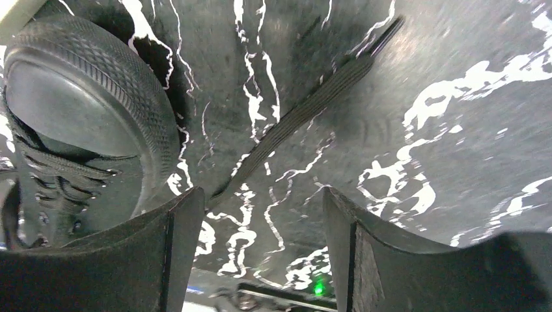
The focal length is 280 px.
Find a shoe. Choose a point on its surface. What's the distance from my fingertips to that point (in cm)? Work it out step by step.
Where the fingertips would meet: at (261, 192), depth ≈ 14.9 cm
Shoe: at (90, 116), depth ≈ 12.5 cm
Forward = object depth - fingertip depth = 12.5 - 14.9 = -2.4 cm
Right of the fingertips ≈ -7.5 cm
Down from the fingertips ≈ -3.6 cm
Total distance = √(forward² + right² + down²) = √((-2.4)² + (-7.5)² + (-3.6)²) = 8.7 cm
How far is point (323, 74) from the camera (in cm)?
14.1
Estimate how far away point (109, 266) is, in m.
0.06
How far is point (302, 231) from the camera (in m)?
0.24
